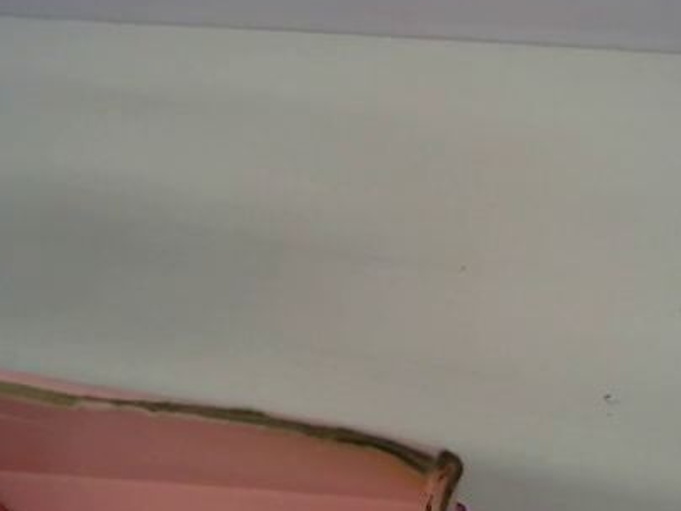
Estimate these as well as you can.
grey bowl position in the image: not in this picture
table (x, y): (555, 203)
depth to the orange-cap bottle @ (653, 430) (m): not visible
